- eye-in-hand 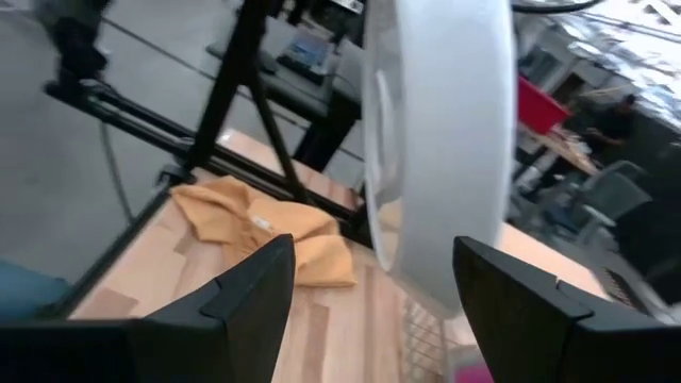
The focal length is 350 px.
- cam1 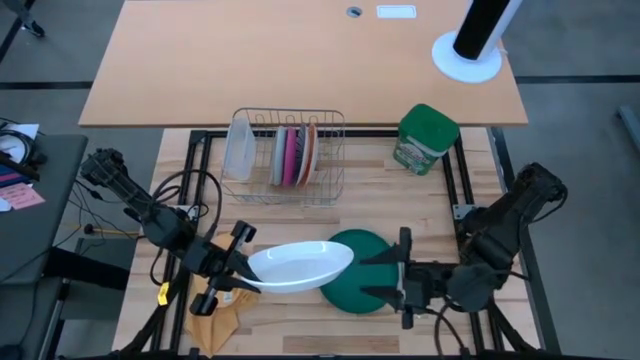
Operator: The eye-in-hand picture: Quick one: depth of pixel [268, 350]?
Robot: 0.082 metres
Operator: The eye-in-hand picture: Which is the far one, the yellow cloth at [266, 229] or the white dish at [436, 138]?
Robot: The yellow cloth
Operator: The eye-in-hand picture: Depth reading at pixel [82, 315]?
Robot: 0.395 metres
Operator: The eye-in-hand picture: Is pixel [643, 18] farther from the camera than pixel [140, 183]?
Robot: Yes
